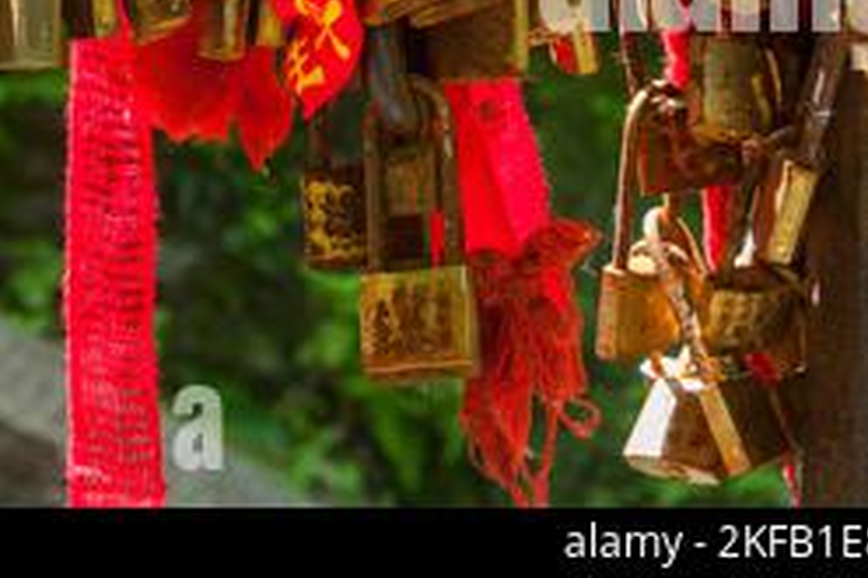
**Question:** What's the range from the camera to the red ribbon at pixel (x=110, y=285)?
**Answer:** 147 cm

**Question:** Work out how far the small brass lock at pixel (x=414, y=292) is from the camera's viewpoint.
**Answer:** 144 cm

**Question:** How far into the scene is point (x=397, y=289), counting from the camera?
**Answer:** 144 cm

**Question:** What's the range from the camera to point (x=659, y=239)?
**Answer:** 158 cm

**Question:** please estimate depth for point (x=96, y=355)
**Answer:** 146 cm

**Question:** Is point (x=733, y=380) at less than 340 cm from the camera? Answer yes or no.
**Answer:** yes

